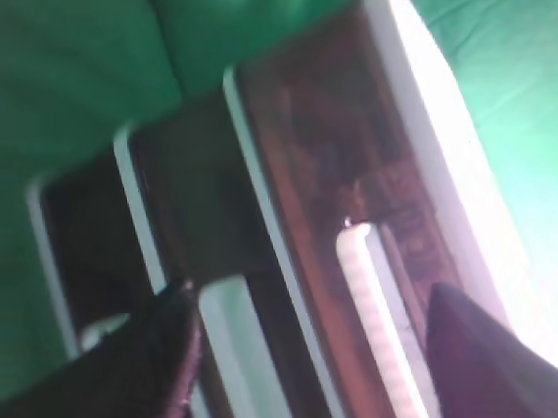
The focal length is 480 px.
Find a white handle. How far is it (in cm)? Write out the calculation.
Pixel: (377, 325)
Opposite edges: (365, 334), (409, 318)
Apparent size = sqrt((409 - 365)^2 + (334 - 318)^2) = 47 px
Actual size: about 2.2 cm
Depth = focal length * actual size / apparent size = 480 * 2.2 / 47 = 22.5 cm
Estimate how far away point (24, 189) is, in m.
0.35
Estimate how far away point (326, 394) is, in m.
0.25
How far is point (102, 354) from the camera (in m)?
0.08
